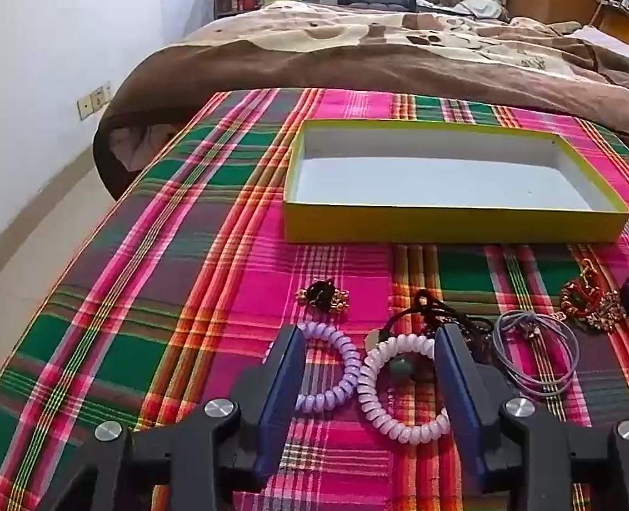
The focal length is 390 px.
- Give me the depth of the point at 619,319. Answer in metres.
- 0.197 m.
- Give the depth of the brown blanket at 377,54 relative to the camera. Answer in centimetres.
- 86.7 cm.
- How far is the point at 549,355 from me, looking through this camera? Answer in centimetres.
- 18.7 cm.
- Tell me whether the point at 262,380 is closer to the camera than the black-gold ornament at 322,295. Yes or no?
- Yes.
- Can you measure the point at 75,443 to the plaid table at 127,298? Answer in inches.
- 4.1 in.
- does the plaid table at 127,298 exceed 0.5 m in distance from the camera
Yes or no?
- No.
